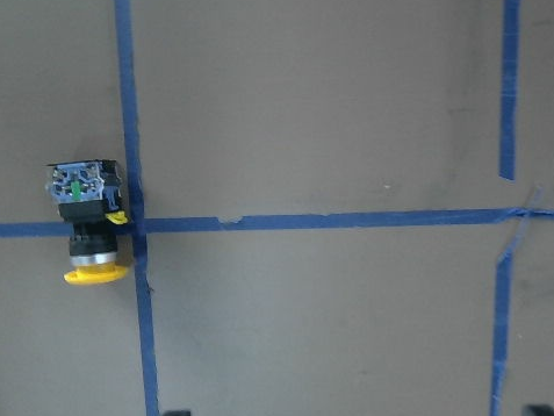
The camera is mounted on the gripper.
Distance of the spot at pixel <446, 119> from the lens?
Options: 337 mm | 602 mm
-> 337 mm
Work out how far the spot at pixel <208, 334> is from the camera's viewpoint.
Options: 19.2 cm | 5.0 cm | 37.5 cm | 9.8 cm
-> 37.5 cm
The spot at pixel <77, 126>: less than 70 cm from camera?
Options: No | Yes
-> Yes
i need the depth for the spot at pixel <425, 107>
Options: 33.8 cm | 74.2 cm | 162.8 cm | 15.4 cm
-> 33.8 cm
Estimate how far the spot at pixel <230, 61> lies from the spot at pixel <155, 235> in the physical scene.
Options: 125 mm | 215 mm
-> 125 mm
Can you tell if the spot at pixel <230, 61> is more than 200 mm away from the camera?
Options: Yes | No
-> Yes
